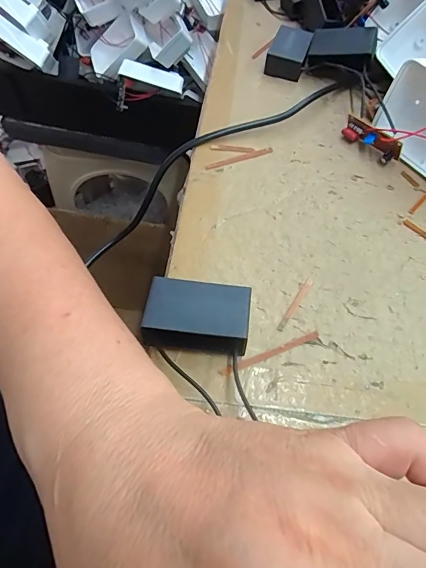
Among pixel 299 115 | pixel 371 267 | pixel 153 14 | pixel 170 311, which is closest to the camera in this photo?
pixel 170 311

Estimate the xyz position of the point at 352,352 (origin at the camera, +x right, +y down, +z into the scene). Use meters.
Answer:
(0.069, 0.034, 0.199)

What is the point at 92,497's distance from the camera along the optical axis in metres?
0.11

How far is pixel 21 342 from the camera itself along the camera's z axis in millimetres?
155

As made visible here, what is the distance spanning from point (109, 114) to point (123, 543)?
620mm

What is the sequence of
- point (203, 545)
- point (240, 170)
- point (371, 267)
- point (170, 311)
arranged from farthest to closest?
point (240, 170), point (371, 267), point (170, 311), point (203, 545)

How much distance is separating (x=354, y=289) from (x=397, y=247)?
4.2cm

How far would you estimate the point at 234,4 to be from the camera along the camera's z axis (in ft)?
1.24

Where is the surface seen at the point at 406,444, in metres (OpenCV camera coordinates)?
(0.056, 0.046, 0.118)

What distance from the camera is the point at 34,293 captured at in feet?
0.56

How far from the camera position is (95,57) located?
602 millimetres

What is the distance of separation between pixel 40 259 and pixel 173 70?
1.567 ft

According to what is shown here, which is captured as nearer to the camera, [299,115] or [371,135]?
[371,135]

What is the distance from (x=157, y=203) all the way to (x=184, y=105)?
1.092 ft

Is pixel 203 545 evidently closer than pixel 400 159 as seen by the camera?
Yes

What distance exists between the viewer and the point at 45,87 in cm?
62.3

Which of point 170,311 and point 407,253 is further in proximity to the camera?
point 407,253

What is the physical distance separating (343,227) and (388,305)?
2.13 inches

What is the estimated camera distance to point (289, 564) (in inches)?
3.40

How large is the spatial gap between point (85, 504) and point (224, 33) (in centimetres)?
36.8

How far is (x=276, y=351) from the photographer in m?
0.20

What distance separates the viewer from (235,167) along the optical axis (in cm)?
26.2

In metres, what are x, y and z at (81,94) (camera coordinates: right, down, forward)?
(-0.194, -0.281, 0.603)
